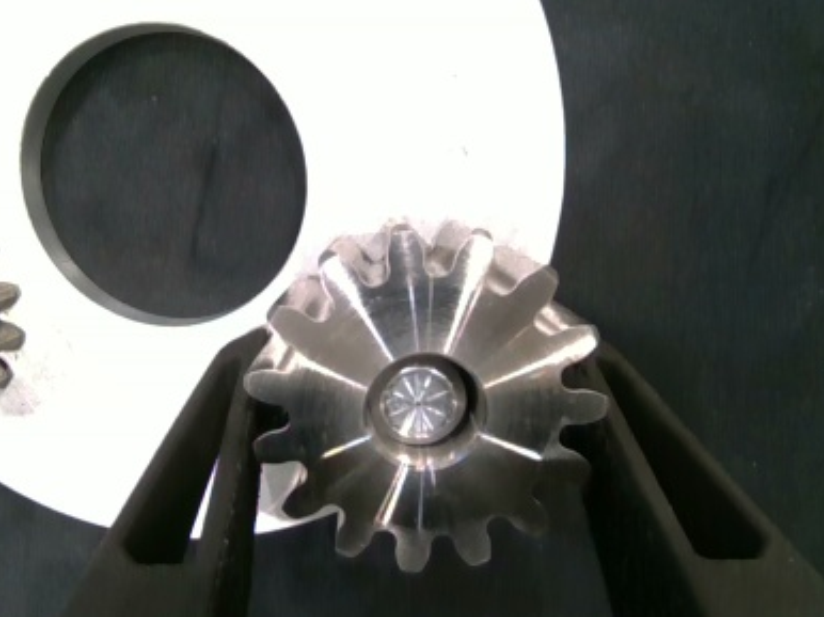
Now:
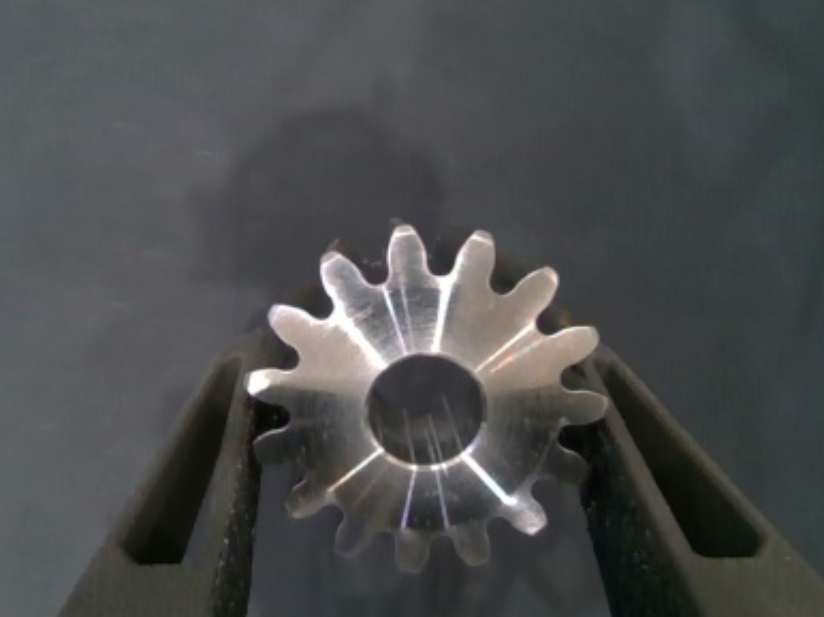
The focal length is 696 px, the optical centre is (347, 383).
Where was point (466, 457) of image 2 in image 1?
moved
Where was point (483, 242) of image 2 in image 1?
moved
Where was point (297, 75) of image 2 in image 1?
out of view
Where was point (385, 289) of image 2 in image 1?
moved
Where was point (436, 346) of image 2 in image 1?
moved
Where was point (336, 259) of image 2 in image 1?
moved
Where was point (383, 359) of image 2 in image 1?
moved
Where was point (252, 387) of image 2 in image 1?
moved
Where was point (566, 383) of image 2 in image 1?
on the gripper
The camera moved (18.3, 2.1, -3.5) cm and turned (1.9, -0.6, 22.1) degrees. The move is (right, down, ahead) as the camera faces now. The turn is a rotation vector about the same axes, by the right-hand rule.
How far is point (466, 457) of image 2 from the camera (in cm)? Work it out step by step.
Same point in image 1: it moved, so can't triangulate
Depth by eye ≈ 9.8 cm
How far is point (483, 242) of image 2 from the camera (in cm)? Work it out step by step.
Same point in image 1: it moved, so can't triangulate
Depth by eye ≈ 8.9 cm
